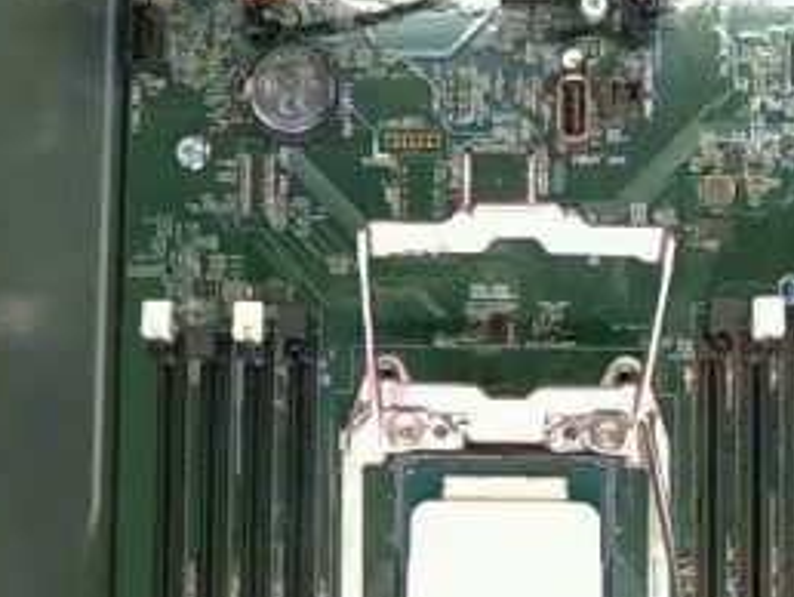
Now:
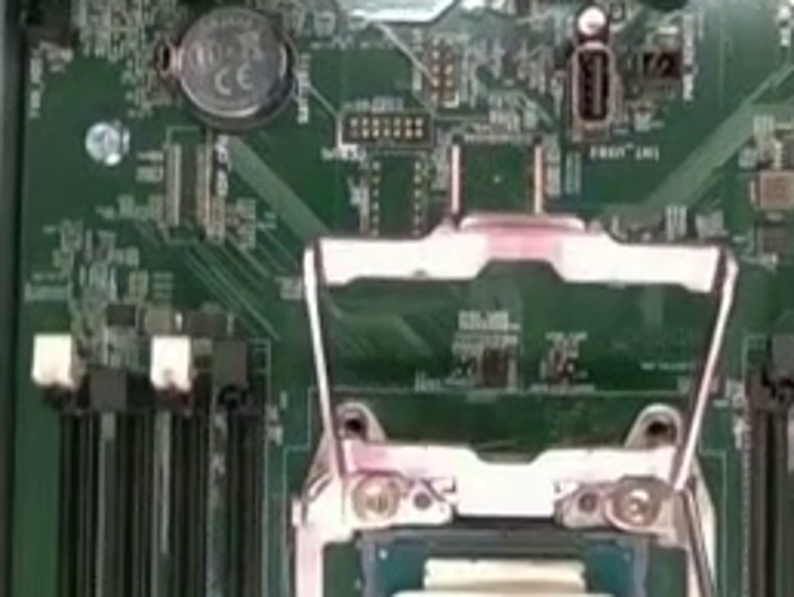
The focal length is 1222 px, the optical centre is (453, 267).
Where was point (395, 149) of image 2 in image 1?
[419, 157]
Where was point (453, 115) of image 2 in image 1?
[465, 130]
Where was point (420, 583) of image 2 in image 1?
[439, 495]
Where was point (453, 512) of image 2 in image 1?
[465, 439]
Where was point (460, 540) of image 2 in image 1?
[470, 461]
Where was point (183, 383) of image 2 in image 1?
[257, 337]
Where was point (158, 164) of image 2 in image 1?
[233, 169]
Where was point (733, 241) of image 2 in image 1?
[684, 229]
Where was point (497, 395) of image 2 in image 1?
[499, 349]
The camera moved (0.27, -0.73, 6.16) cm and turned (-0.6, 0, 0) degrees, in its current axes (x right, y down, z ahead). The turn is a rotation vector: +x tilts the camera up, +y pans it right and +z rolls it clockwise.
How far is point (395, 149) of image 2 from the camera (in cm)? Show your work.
Same point in image 1: (419, 157)
Lens distortion: small
With the camera's turn undone = (419, 157) rotated by (0.6, 0, 0) degrees = (419, 144)
Parallax in x = 419 - 395 = 24 px
Pixels from centre = 419 - 453 = -34 px
Depth = (focal length * move right - pixels from centre * move ahead) / parallax = (1222 * 0.27 - (-34) * 6.16) / 24 = (329.94 - (-209.44)) / 24 = 539.38 / 24 = 22.5 cm
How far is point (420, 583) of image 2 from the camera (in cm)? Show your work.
Same point in image 1: (439, 495)
Lens distortion: small
With the camera's turn undone = (439, 495) rotated by (0.6, 0, 0) degrees = (439, 482)
Parallax in y = 482 - 583 = -101 px
Pixels from centre = 482 - 267 = 215 px
Depth = (focal length * move down - pixels from centre * move ahead) / parallax = (1222 * (-0.73) - 215 * 6.16) / (-101) = (-892.06 - 1324.4) / (-101) = -2216.46 / (-101) = 21.9 cm
